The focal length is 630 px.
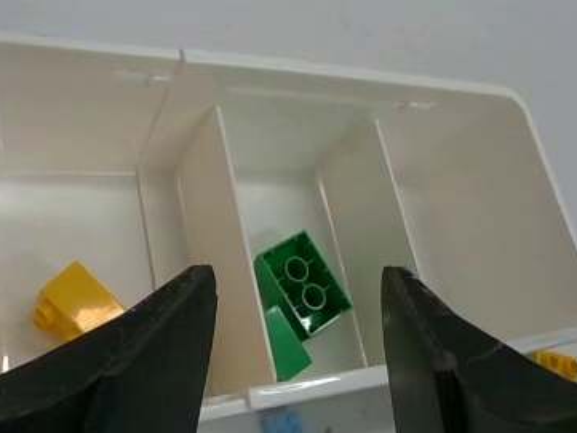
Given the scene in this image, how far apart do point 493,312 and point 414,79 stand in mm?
143

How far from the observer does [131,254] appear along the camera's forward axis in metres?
0.306

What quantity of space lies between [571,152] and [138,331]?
1.601 ft

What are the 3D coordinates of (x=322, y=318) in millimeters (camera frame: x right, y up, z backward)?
(17, -52, -317)

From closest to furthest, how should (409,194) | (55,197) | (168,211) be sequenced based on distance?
(55,197)
(168,211)
(409,194)

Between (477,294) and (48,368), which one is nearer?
(48,368)

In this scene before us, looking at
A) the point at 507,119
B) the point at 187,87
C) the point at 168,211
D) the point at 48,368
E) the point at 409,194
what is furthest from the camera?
the point at 409,194

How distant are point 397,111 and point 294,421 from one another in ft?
0.539

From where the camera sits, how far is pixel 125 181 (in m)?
0.319

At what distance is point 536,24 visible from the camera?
0.566 meters

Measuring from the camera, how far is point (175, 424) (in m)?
0.112

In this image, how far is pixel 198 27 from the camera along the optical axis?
384mm

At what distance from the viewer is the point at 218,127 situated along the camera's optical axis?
0.913 feet

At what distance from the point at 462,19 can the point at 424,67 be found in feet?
0.273

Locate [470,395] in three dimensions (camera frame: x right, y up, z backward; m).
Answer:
(0.021, -0.021, -0.072)

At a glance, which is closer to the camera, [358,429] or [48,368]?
[48,368]

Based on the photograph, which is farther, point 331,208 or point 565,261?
point 331,208

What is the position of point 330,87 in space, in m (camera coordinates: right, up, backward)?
(0.020, 0.060, -0.291)

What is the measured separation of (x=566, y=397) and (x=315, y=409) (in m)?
0.259

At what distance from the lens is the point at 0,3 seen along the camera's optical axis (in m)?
0.331

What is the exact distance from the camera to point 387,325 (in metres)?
0.135

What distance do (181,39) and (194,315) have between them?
0.280m

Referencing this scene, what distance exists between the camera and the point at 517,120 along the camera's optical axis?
1.117 feet
